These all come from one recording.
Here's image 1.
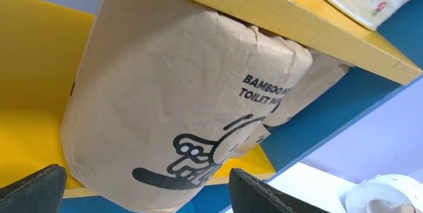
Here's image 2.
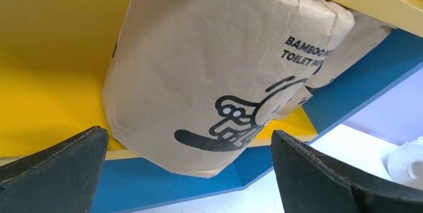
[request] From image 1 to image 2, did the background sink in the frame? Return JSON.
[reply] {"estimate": "no"}
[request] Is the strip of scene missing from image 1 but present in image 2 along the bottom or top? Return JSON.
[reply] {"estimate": "bottom"}
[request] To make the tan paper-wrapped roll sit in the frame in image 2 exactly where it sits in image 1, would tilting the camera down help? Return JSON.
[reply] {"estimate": "no"}
